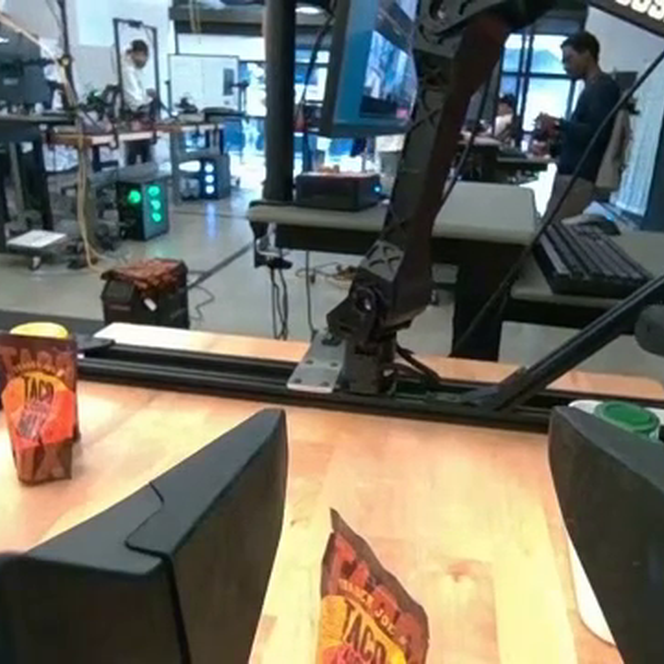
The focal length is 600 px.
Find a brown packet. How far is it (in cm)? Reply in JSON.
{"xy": [34, 358], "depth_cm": 48.7}
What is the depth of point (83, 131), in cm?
423.2
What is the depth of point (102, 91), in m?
4.371
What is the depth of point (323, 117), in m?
0.849
